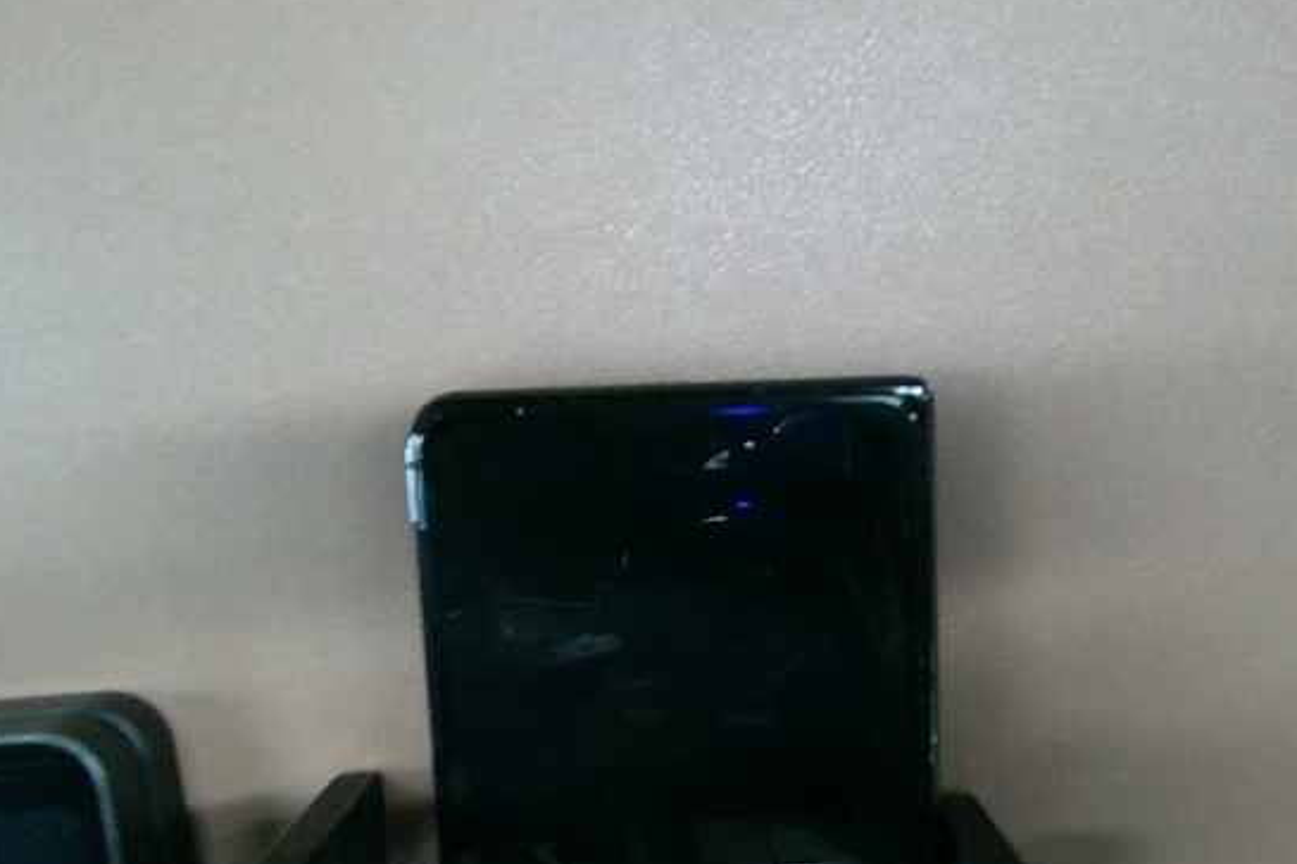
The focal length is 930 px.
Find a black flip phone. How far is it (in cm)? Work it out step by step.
Position in the image: (674, 681)
Opposite edges: (433, 714), (937, 692)
Size in pixels = √((937 - 433)² + (714 - 692)²) = 504 px
True size ≈ 6.6 cm
Depth = focal length · true size / size in pixels = 930 · 6.6 / 504 = 12.2 cm
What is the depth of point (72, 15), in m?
0.128
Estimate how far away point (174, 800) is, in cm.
14.1
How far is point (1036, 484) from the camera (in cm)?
13.2
